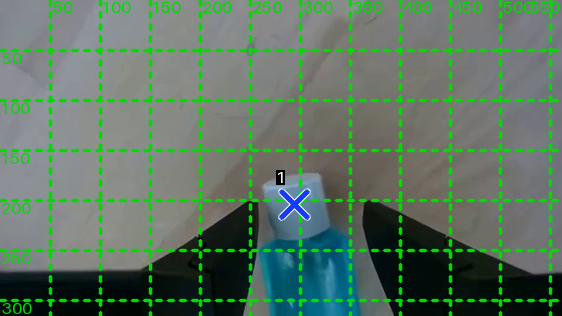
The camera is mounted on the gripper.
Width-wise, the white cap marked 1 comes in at 23 mm.
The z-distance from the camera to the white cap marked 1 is 106 mm.
